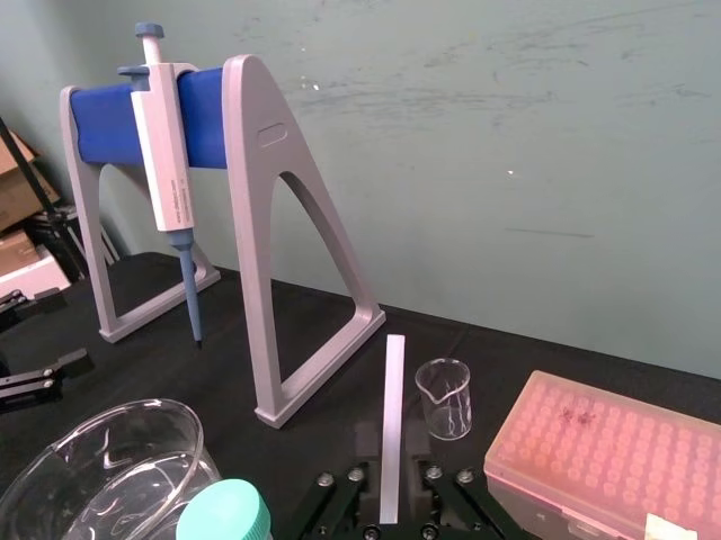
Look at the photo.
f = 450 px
What is the true 3D distance from point (388,288) to the pink tip box at (597,450)? Report lengths in meters. Tell me briefly.
Straight line: 0.639 metres.

camera to the pink tip box at (597,450) distance pls
Report lengths in meters. Tell me briefly.
That's 0.250 metres.

Distance between point (528,406) and point (265,314) please
Report lengths in meters. Tell me briefly.
roughly 0.198 metres

